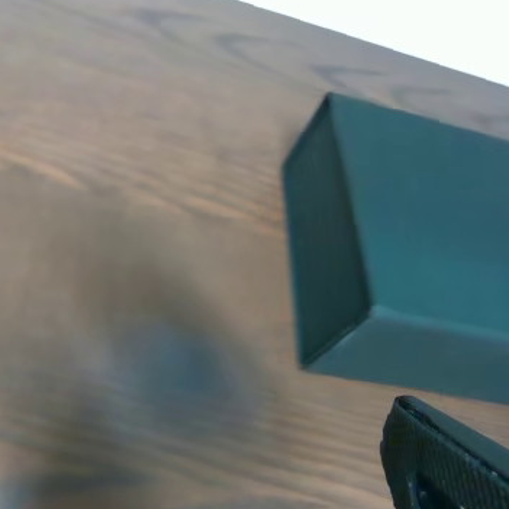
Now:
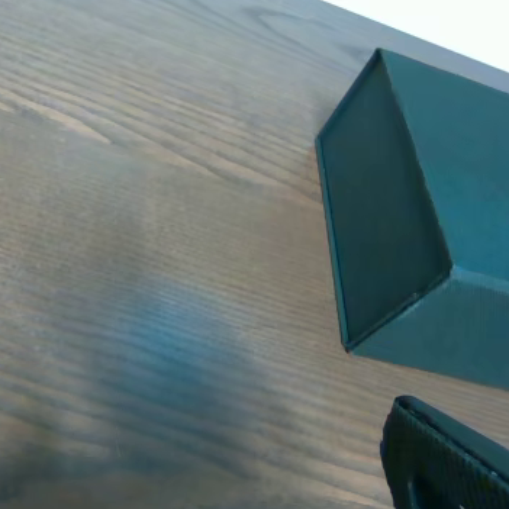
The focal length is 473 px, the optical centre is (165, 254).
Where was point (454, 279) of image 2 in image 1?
[375, 317]
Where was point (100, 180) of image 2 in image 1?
[83, 227]
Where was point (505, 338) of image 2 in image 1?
[432, 357]
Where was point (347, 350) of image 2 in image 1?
[302, 368]
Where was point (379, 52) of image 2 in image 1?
[329, 97]
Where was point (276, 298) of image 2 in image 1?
[240, 325]
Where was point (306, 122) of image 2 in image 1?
[273, 150]
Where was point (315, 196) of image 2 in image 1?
[280, 225]
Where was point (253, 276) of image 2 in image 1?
[219, 306]
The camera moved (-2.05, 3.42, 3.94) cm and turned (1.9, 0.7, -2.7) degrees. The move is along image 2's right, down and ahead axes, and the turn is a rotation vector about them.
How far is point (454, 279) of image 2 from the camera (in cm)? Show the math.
In image 1: (375, 317)
Lens distortion: small
With the camera's turn undone = (375, 317) rotated by (-1.9, -0.7, 2.7) degrees = (366, 342)
Disparity in x = 366 − 454 = -88 px
Pixels from centre = 366 − 165 = 201 px
Depth = (focal length × move right − pixels from centre × move ahead) / disparity = (473 × (-2.05) − 201 × 3.94) / (-88) = (-969.65 − 791.94) / (-88) = -1761.59 / (-88) = 20.0 cm
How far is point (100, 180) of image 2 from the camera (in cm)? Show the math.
In image 1: (83, 227)
Lens distortion: small
With the camera's turn undone = (83, 227) rotated by (-1.9, -0.7, 2.7) degrees = (78, 239)
Disparity in y = 239 − 180 = 59 px
Pixels from centre = 239 − 254 = -15 px
Depth = (focal length × move down − pixels from centre × move ahead) / disparity = (473 × 3.42 − (-15) × 3.94) / 59 = (1617.66 − (-59.1)) / 59 = 1676.76 / 59 = 28.4 cm
